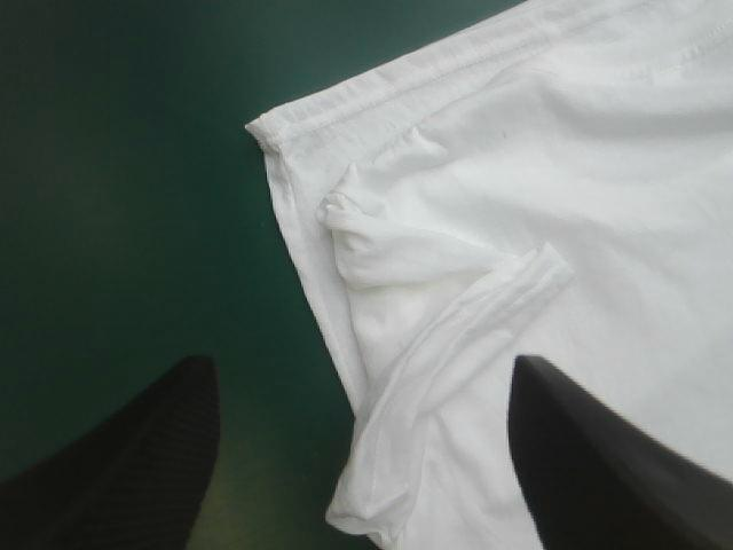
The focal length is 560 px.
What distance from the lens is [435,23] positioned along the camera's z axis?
13.26 inches

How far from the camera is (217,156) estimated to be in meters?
0.337

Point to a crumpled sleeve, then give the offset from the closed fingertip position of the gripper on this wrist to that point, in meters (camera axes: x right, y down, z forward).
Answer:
[458,321], offset (0.049, 0.007, 0.175)

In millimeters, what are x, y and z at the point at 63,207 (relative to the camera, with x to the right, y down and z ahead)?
(-179, -23, 344)

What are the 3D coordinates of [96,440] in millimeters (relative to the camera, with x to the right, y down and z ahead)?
(-39, 28, 83)

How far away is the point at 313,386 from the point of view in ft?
1.021

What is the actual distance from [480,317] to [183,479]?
0.217 metres

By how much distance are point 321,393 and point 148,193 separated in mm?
156

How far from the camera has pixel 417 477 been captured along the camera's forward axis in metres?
0.289

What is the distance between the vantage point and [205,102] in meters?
0.342

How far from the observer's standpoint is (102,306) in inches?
13.07

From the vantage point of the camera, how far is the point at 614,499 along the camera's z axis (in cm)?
7.5

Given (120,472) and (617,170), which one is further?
(617,170)

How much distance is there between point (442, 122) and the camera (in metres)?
0.311

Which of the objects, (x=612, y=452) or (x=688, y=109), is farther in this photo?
(x=688, y=109)

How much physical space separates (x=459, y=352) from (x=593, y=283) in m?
0.081

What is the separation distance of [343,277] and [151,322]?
11.6 centimetres
